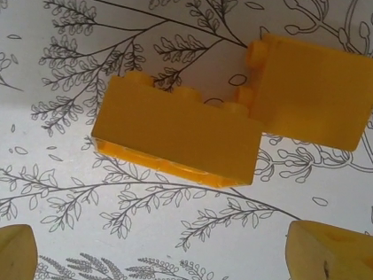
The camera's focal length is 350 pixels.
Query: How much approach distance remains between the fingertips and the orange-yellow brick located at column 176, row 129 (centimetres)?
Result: 1.7 centimetres
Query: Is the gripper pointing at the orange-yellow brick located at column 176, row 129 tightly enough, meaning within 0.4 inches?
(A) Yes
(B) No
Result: B
